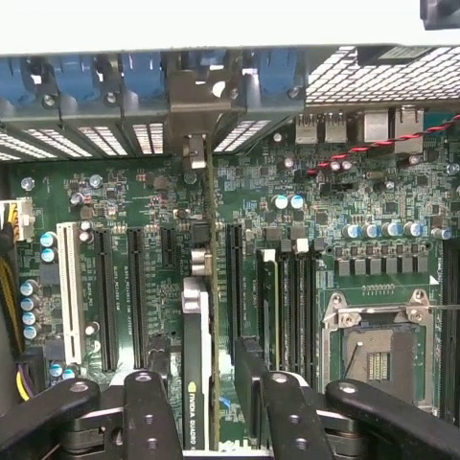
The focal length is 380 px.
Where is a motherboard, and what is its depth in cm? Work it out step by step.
Location: (323, 251)
Opposite edges: (21, 308), (451, 269)
Size in pixels = √((451 − 21)² + (308 − 269)²) = 432 px
Physical size ≈ 27.6 cm
Distance = focal length × physical size / size in pixels = 380 × 27.6 / 432 = 24.3 cm
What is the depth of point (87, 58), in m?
0.110
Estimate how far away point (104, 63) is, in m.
0.120
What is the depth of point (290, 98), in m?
0.127
